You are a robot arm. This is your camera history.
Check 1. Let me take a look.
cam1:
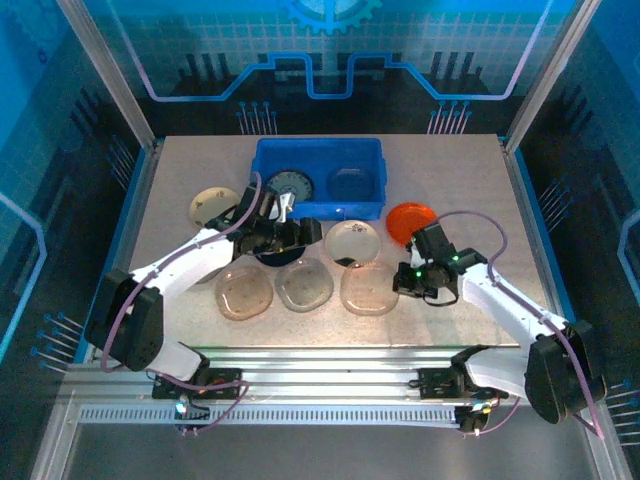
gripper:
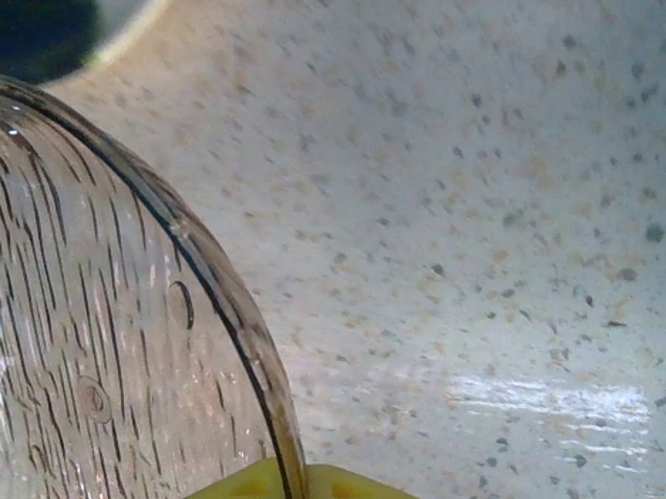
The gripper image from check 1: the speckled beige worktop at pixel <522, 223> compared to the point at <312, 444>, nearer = the speckled beige worktop at pixel <522, 223>
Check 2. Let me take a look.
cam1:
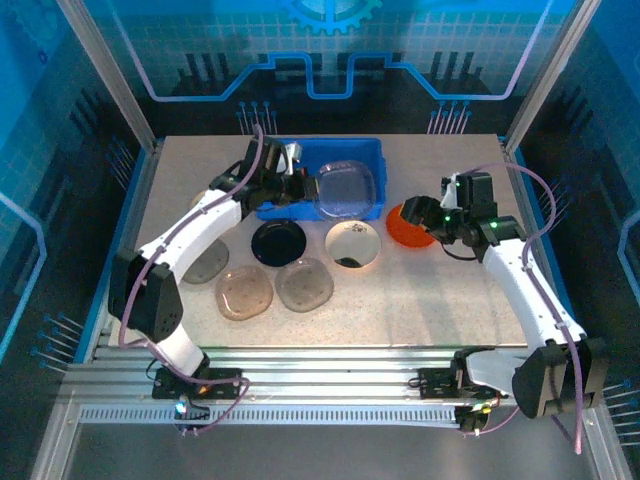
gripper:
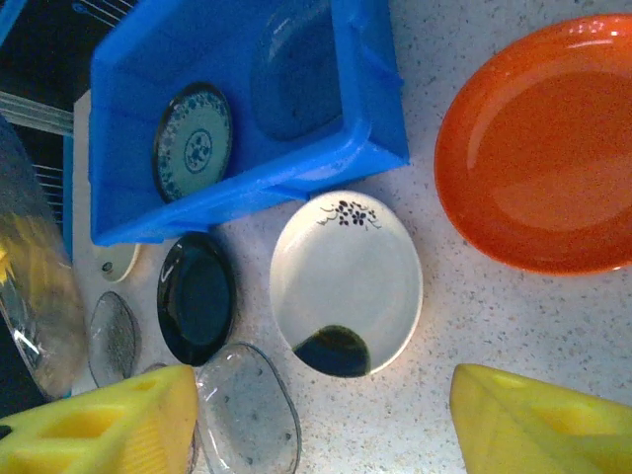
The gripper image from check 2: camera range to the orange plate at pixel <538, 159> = 24.3 cm
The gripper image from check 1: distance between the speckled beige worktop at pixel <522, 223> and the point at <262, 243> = 6.8 cm
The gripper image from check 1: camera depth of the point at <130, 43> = 15.9 cm
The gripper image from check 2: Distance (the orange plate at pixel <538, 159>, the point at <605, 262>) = 7.4 cm
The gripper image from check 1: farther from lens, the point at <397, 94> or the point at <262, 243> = the point at <262, 243>
